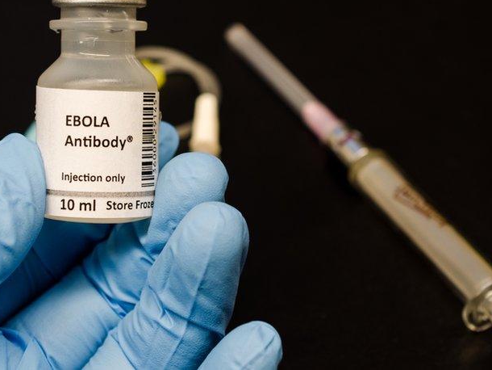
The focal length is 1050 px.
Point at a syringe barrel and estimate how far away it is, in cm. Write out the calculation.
Position in the image: (422, 224)
Endpoints: (359, 159), (485, 287)
Apparent size = sqrt((485 - 359)**2 + (287 - 159)**2) = 180 px
True size ~ 5.3 cm
Depth = focal length * true size / apparent size = 1050 * 5.3 / 180 = 30.9 cm
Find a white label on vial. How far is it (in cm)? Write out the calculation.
Position in the image: (97, 153)
Endpoints: (85, 90), (110, 222)
Apparent size = sqrt((110 - 85)**2 + (222 - 90)**2) = 134 px
True size ~ 2.9 cm
Depth = focal length * true size / apparent size = 1050 * 2.9 / 134 = 22.7 cm
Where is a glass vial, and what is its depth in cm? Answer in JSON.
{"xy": [98, 104], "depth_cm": 22.0}
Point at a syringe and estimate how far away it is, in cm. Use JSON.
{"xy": [411, 212], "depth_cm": 31.2}
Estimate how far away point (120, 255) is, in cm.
25.0
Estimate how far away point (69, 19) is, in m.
0.226
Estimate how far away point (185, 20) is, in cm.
38.6
